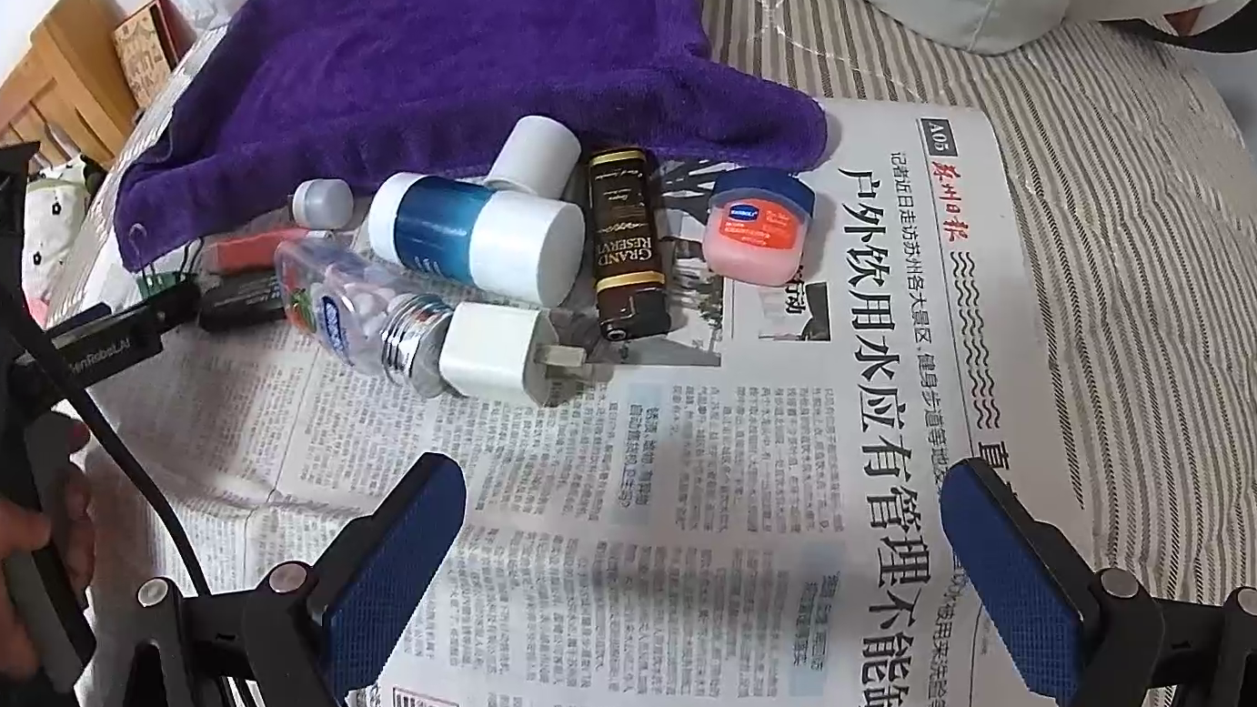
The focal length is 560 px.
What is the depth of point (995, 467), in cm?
15.5
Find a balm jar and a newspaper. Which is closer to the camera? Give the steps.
Balm jar: pixel (760, 211), depth ≈ 18.2 cm
Newspaper: pixel (699, 626), depth ≈ 13.5 cm
Compare the depths: 13.5 < 18.2
Closer to the camera: newspaper
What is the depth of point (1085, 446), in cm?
16.0
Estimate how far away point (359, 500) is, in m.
0.15
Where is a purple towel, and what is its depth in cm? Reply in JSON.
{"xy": [401, 55], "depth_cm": 26.2}
